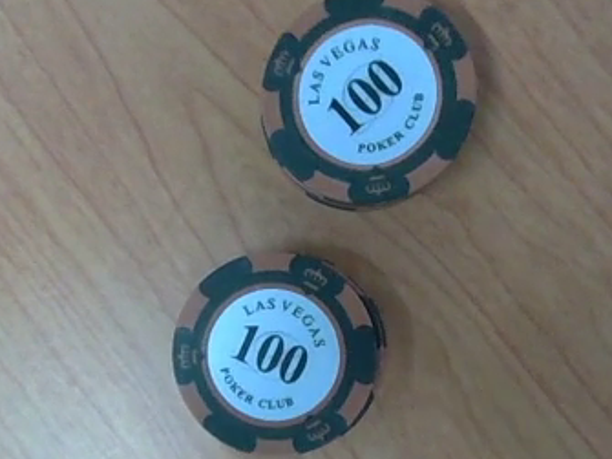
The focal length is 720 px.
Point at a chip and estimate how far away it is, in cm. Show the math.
Pixel: (369, 85)
Opposite edges: (290, 175), (449, 16)
Size in pixels = sqrt((449 - 290)^2 + (175 - 16)^2) = 225 px
Actual size ≈ 4.1 cm
Depth = focal length * actual size / size in pixels = 720 * 4.1 / 225 = 13.1 cm
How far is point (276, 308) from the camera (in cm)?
13.8
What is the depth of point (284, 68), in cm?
13.4
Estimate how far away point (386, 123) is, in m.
0.133
